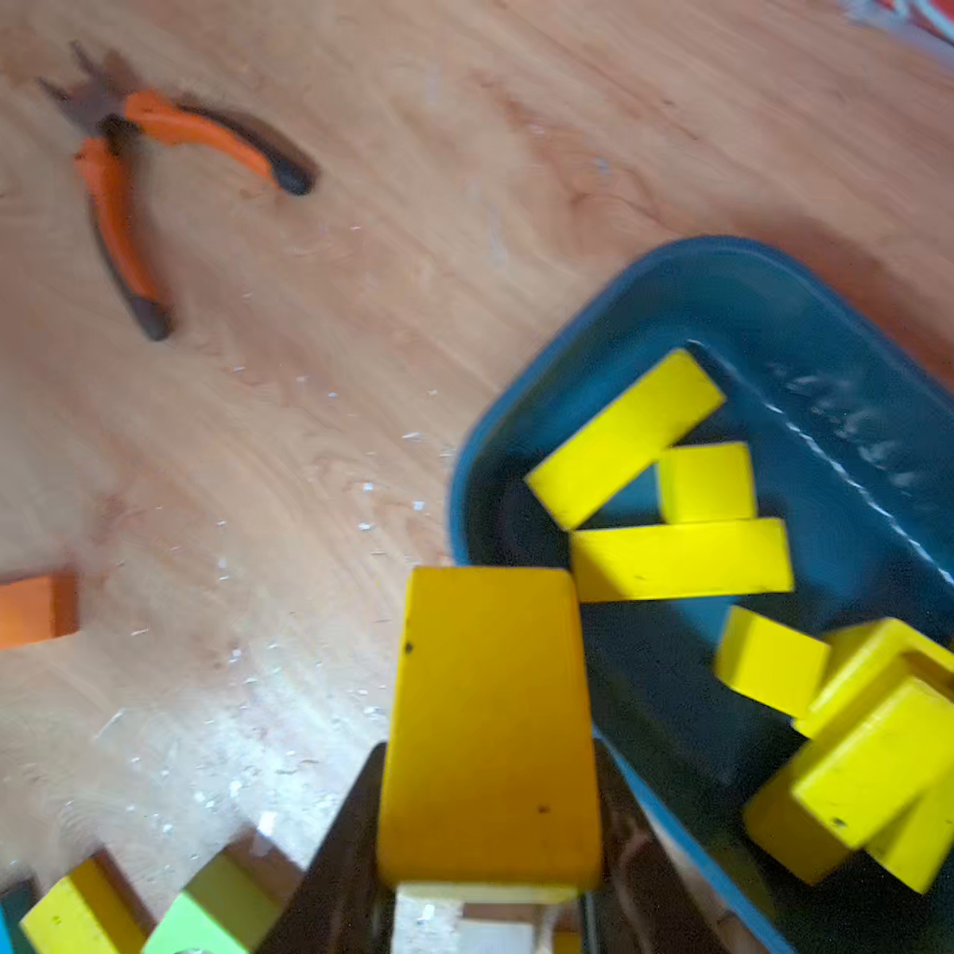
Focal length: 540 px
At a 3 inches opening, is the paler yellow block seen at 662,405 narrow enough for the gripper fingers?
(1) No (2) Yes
2
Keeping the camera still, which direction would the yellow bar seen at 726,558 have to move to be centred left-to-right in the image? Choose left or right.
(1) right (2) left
2
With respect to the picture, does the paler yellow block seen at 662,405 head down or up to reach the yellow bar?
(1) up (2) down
2
